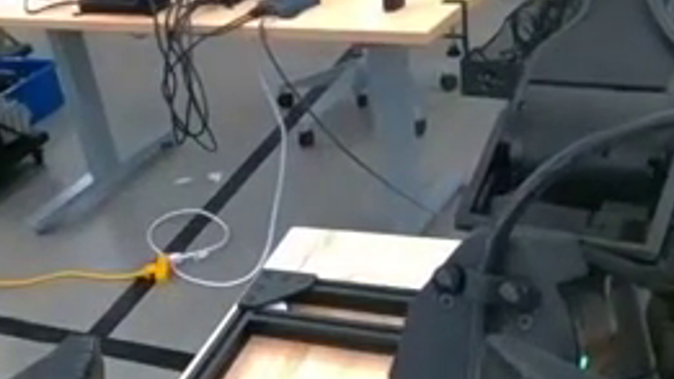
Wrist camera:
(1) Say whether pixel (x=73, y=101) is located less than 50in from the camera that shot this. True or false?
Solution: false
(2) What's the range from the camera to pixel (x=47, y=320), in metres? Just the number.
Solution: 2.342
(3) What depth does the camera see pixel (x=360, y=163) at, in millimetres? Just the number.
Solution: 2904
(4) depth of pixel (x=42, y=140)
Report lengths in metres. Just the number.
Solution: 3.330
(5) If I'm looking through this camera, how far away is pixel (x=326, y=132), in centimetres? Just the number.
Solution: 311.3
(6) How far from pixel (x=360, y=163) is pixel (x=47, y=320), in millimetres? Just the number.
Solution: 1171
